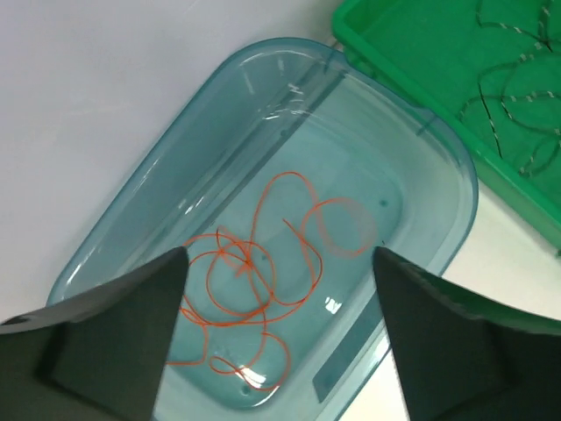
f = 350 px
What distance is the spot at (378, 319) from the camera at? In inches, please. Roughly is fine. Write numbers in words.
Eleven inches
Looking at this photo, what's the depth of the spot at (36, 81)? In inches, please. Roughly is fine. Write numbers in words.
Seven inches
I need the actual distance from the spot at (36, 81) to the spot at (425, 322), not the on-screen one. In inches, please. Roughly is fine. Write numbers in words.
Nine inches
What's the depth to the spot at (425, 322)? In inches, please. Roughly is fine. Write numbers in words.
Four inches
